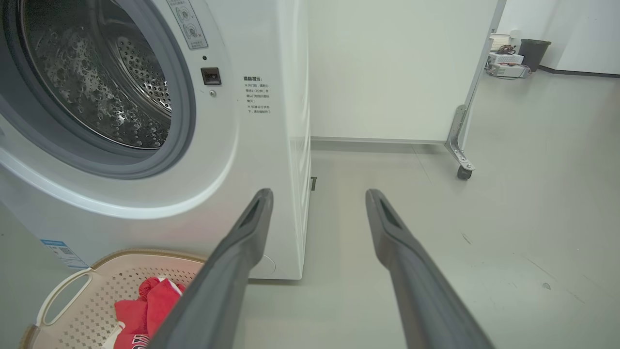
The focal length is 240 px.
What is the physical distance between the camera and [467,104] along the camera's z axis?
0.831m

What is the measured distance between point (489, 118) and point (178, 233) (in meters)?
1.585

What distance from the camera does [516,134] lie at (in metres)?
1.139

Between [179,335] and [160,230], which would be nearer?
[179,335]

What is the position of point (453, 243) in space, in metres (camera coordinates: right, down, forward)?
(0.385, 0.186, 0.622)

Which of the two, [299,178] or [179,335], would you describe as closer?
[179,335]

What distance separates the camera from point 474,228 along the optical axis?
0.666 metres

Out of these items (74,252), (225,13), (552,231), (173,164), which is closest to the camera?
(225,13)

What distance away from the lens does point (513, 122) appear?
125.4cm

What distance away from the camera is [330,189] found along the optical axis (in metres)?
0.816

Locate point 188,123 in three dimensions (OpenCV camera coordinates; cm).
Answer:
(-16.0, -6.7, 31.7)

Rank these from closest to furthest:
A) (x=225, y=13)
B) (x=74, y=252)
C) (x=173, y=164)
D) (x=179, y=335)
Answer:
(x=179, y=335)
(x=225, y=13)
(x=173, y=164)
(x=74, y=252)

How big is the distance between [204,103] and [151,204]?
229 mm

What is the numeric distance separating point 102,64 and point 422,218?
935 mm

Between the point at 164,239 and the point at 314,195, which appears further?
the point at 314,195

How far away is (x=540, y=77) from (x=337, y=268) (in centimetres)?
280.7

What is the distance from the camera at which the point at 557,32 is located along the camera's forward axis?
2.077m

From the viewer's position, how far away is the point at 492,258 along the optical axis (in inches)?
22.85

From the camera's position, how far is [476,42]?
707 mm

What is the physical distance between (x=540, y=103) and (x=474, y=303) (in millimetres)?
1716

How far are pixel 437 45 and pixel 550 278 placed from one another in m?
0.695

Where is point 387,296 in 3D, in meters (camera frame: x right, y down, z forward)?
(0.171, 0.265, 0.509)

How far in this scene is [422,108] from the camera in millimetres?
861
